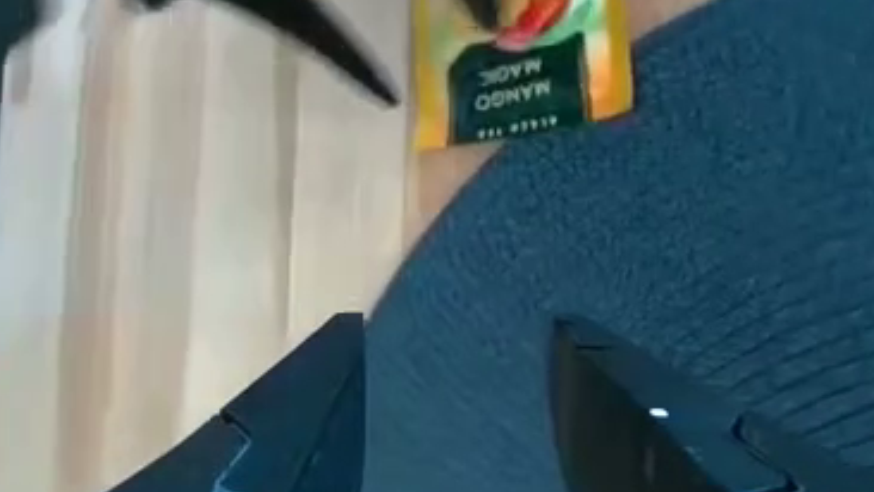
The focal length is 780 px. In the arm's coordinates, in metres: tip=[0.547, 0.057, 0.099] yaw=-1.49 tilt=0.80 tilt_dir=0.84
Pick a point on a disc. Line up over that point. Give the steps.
Disc: at (832, 228)
Where the gripper would land: (669, 365)
Gap right in the picture ~ 0.038 m
Gap up in the picture ~ 0.030 m
Picture right, in the arm's axes = (cos(yaw), sin(yaw)) = (cos(-1.49), sin(-1.49)) = (0.081, -0.997)
Picture up, in the arm's axes = (-sin(yaw), cos(yaw)) = (0.997, 0.081)
Move = gap right * picture right + gap up * picture up = 0.038 * (0.081, -0.997) + 0.030 * (0.997, 0.081) = (0.033, -0.035) m
New position = tip + move = (0.547, 0.057) + (0.033, -0.035) = (0.580, 0.022) m
Distance to move = sqrt(0.033**2 + (-0.035)**2) = 0.048 m
Lined up to begin with (within 0.02 m)? 0.048 >= 0.02, so no
